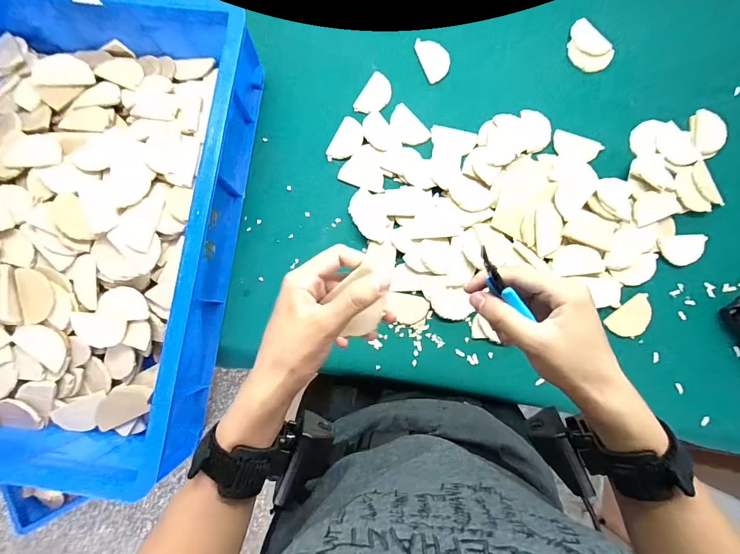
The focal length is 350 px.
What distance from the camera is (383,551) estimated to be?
167mm

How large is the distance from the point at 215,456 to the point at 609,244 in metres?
0.54

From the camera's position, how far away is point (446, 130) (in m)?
0.54

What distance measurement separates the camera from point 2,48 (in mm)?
506

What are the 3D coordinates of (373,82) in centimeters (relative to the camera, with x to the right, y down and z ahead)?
(0.5, -30.6, 54.5)

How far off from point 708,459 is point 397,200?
1175 millimetres

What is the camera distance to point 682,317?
49.1cm

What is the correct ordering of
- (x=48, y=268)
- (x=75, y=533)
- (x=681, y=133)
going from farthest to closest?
(x=75, y=533)
(x=681, y=133)
(x=48, y=268)

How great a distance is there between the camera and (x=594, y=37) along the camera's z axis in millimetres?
545

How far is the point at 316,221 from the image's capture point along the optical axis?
0.53 meters

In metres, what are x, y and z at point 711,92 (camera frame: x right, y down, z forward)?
(0.529, -0.287, 0.538)

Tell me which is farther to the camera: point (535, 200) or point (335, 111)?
point (335, 111)

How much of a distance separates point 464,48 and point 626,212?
355 mm

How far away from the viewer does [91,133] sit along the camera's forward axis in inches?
17.71

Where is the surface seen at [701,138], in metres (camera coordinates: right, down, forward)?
(0.495, -0.207, 0.517)

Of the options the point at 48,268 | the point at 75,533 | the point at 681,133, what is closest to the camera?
the point at 48,268

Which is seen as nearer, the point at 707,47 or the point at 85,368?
the point at 85,368

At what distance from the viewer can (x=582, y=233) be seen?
485 millimetres

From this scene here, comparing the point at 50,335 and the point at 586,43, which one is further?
the point at 586,43

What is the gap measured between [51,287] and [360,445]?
42.7 centimetres

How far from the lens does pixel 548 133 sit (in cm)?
53.2

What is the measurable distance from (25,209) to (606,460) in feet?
2.17

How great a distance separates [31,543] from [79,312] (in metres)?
1.40
